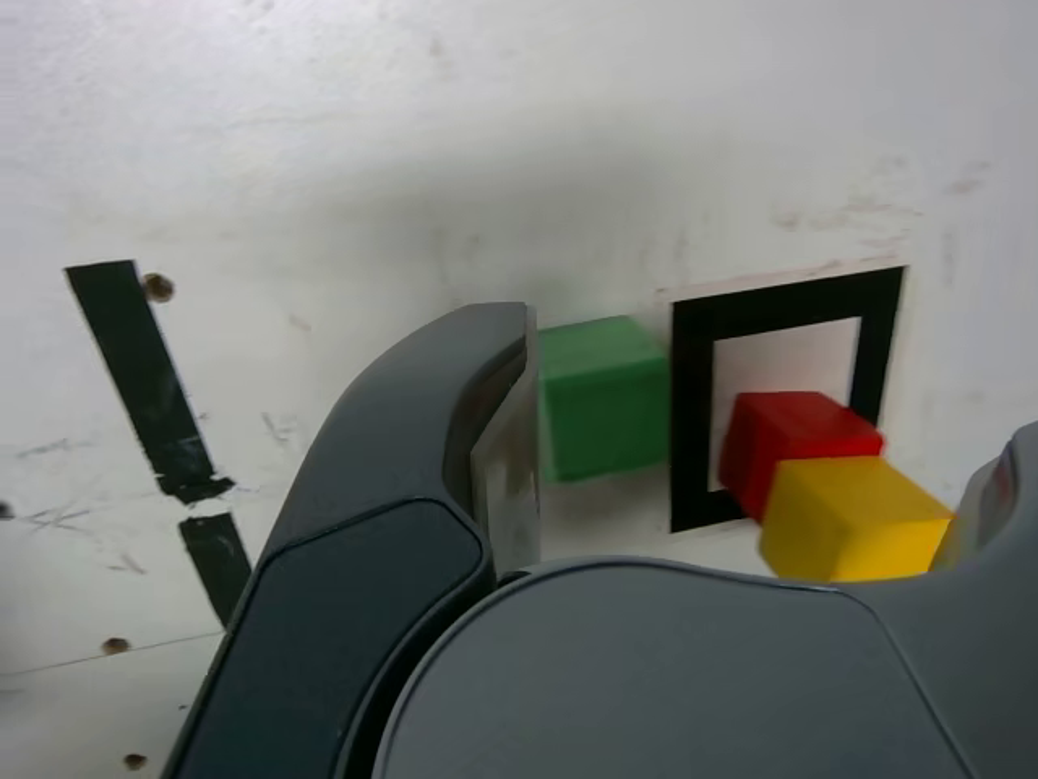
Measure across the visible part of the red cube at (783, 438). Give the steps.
Real span ≈ 5.4 cm
Opposite edges: (719, 473), (843, 406)
Apparent span = √((843 − 719)² + (473 − 406)²) = 141 px
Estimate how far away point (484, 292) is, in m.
0.217
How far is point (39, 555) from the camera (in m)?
0.226
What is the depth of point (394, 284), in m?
0.210
